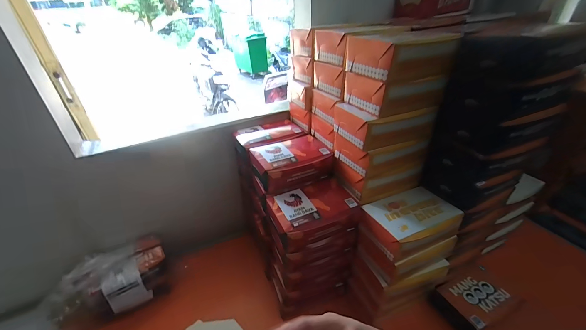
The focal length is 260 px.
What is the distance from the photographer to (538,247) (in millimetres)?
1037

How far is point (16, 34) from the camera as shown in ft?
1.57

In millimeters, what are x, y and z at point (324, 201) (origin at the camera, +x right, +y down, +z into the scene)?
(69, 78, 560)

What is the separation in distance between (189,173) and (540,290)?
62.59 inches

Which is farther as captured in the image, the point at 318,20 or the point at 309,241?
the point at 318,20

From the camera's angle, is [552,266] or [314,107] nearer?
[314,107]

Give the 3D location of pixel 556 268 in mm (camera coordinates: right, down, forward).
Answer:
(1048, 410, 1030)

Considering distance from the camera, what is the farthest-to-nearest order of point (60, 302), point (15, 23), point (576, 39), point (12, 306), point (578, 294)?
point (578, 294) → point (12, 306) → point (60, 302) → point (15, 23) → point (576, 39)

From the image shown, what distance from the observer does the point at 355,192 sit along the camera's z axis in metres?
0.57

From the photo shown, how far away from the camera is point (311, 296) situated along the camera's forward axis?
690mm

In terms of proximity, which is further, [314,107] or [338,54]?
[314,107]

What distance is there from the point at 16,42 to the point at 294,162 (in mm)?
561

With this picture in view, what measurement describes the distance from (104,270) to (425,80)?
82.3 centimetres

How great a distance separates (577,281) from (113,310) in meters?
1.58

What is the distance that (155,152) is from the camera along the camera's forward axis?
2.320 feet

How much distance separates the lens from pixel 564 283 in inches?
41.52

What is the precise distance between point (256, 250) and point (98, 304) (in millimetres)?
398

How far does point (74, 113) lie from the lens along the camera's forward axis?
169.7cm

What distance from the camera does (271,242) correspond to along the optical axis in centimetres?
66.1

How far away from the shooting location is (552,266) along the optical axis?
104.8cm

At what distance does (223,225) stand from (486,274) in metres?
1.48

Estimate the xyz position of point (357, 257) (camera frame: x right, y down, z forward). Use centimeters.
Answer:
(15.0, 21.5, 60.5)

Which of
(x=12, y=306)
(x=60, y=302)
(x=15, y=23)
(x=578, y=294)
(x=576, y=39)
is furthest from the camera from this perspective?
(x=578, y=294)
